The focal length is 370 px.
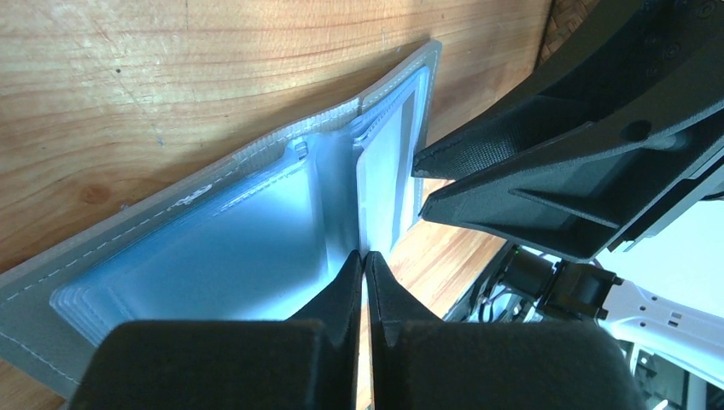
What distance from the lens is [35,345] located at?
0.08m

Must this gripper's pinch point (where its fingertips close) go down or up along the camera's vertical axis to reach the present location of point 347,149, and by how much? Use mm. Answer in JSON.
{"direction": "up", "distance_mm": 38}

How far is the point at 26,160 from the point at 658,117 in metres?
0.17

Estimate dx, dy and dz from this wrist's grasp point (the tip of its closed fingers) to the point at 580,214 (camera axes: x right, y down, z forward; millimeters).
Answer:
(89, -16, 4)

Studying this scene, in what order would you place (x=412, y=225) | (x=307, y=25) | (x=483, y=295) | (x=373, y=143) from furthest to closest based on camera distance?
(x=483, y=295)
(x=412, y=225)
(x=373, y=143)
(x=307, y=25)

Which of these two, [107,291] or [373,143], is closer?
[107,291]

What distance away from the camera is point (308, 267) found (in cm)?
13.2

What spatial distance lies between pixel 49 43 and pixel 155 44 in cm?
1.7

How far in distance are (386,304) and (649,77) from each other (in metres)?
0.15

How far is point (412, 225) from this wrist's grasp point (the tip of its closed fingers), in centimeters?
6.7

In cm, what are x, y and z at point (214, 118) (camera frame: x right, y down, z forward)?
(-3.8, -2.3, 9.2)

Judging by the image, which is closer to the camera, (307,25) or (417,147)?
(307,25)

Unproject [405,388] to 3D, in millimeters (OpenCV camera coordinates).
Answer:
(3, 15, 32)

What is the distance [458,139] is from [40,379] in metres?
0.16

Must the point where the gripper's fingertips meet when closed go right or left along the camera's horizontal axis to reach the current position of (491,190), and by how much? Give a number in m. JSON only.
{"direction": "right", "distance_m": 0.050}

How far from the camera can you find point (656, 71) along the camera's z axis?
0.14 m

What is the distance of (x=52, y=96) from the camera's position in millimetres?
65

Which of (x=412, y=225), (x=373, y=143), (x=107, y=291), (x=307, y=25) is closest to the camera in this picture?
(x=107, y=291)

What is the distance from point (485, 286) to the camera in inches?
19.46

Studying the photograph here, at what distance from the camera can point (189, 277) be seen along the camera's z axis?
0.10m

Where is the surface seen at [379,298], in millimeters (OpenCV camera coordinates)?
(3, 22, 93)

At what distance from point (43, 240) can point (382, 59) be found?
111mm

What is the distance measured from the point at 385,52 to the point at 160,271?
10.2 cm

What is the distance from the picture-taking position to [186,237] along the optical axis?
3.53 inches

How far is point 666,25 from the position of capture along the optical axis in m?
0.14

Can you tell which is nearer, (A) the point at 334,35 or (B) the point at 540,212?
(A) the point at 334,35

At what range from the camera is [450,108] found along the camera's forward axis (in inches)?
7.75
